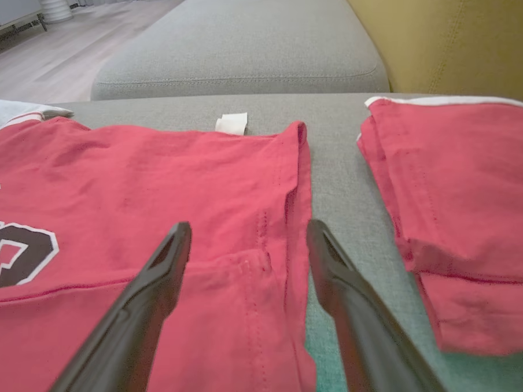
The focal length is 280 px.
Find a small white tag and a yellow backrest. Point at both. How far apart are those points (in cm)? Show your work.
Small white tag: pixel (231, 124), depth ~ 25.9 cm
Yellow backrest: pixel (480, 33), depth ~ 34.6 cm
Difference across the image ~ 34.2 cm
Depth difference = 34.6 - 25.9 = 8.7 cm
Total distance = sqrt(difference across the image**2 + depth difference**2) = sqrt(34.2**2 + 8.7**2) = 35.3 cm
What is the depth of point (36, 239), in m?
0.175
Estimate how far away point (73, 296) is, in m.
0.144
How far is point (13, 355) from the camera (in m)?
0.131
